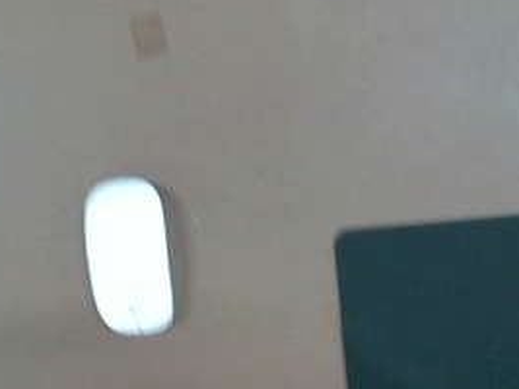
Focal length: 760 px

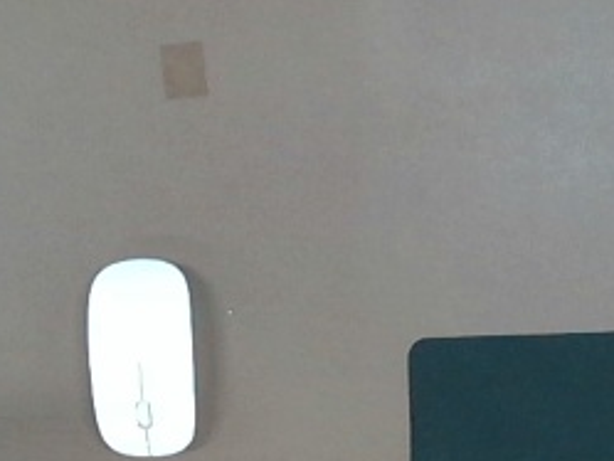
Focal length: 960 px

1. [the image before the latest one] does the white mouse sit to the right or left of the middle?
left
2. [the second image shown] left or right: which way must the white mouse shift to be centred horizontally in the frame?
right
